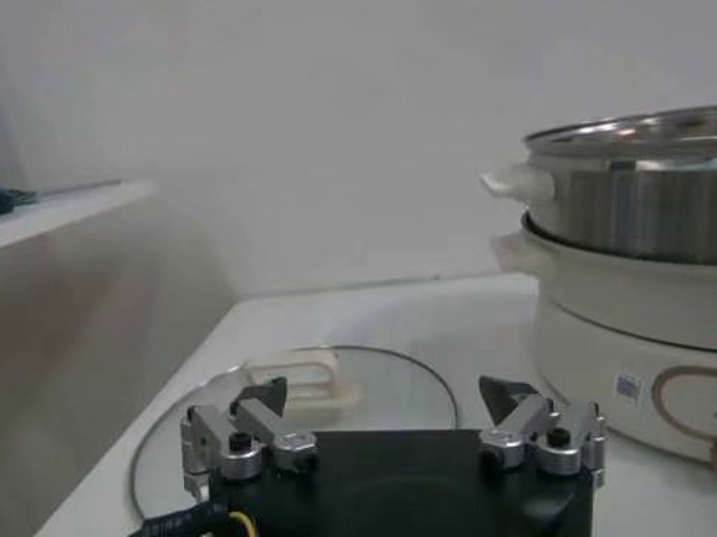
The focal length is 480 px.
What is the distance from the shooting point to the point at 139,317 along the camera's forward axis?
0.814 m

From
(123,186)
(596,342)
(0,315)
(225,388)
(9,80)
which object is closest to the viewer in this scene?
(596,342)

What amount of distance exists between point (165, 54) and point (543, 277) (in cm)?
61.2

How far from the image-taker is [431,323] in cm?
60.0

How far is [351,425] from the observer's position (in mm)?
417

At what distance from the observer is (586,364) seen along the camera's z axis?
359 mm

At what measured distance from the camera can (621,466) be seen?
0.330 metres

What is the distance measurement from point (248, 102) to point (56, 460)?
780mm

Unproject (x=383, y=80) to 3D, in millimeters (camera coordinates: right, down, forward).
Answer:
(35, -262, 673)

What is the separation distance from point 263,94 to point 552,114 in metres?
0.410

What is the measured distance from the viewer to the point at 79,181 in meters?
0.754

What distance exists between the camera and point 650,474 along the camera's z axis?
12.64 inches

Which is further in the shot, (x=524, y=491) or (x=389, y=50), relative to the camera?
(x=389, y=50)

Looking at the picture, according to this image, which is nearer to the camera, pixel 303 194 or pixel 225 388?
pixel 225 388

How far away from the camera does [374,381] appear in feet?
1.574

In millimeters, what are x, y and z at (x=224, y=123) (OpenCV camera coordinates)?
(-199, -214, 710)

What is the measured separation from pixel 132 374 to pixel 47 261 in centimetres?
23.7

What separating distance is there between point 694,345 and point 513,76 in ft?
1.558

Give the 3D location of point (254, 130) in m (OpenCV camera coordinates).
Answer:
(-0.153, -0.203, 0.708)

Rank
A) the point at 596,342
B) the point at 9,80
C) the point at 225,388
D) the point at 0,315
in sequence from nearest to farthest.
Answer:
the point at 596,342 → the point at 225,388 → the point at 9,80 → the point at 0,315

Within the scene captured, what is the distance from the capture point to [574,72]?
0.646 meters

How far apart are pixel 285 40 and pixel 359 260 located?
1.093 feet

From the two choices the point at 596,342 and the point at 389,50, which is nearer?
the point at 596,342
